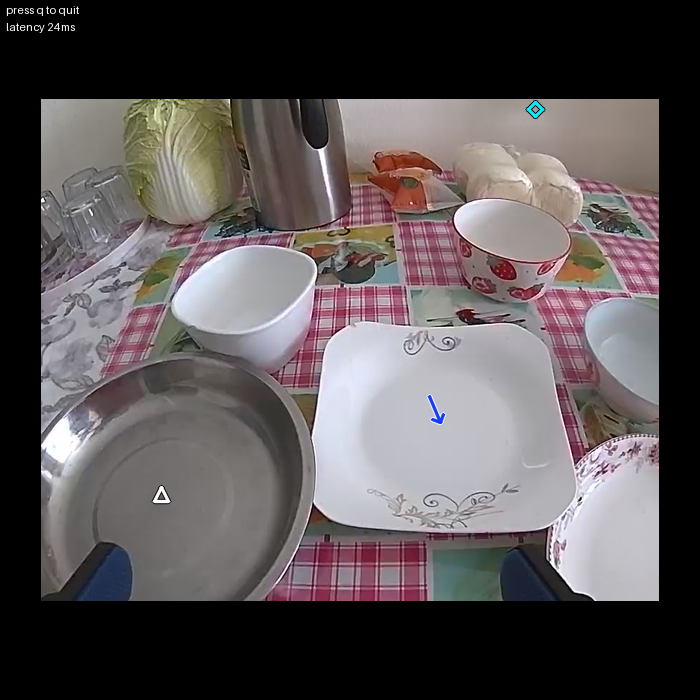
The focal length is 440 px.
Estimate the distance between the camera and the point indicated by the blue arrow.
299 millimetres
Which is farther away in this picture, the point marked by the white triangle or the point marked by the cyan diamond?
The point marked by the cyan diamond
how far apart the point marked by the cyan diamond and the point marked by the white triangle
719 millimetres
